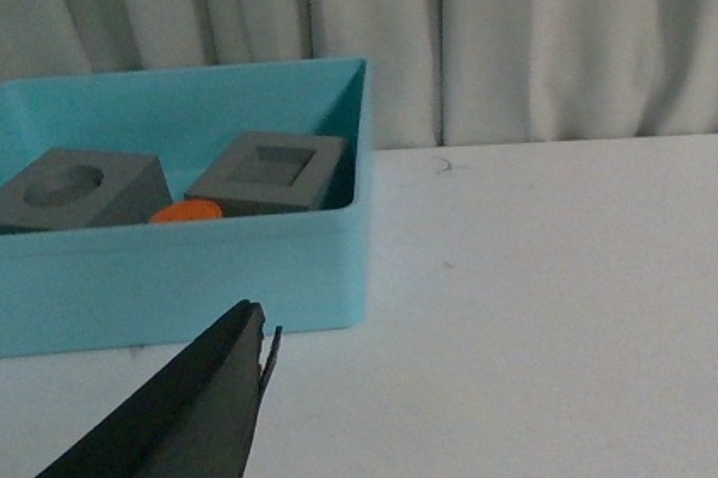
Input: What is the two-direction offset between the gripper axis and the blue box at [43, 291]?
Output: 25.8 cm to the left, 20.6 cm down
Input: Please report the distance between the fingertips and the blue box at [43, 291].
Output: 40.4 cm
